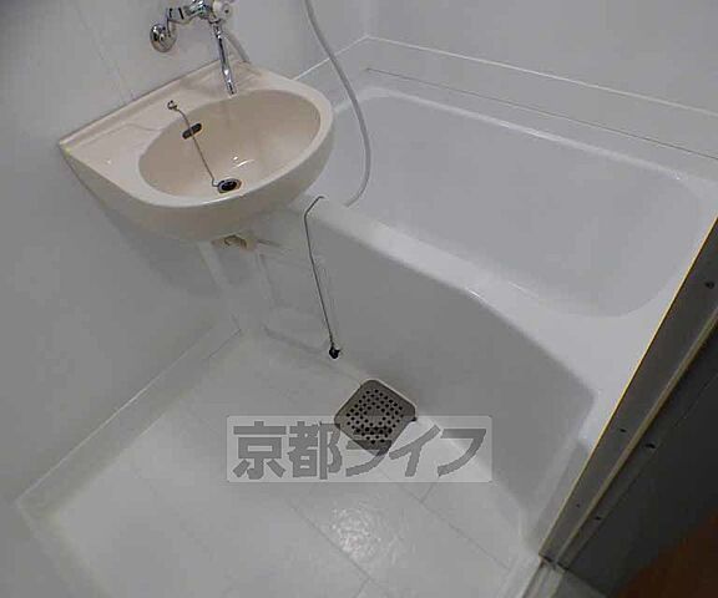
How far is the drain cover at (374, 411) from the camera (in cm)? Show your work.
Edge pixels: (398, 392), (353, 442)
Real span ≈ 18.1 cm
Apparent span = √((398 − 353)² + (442 − 392)²) = 67 px
Focal length ≈ 430 px
Depth = focal length × real span ÷ apparent span = 430 × 18.1 ÷ 67 = 116.2 cm
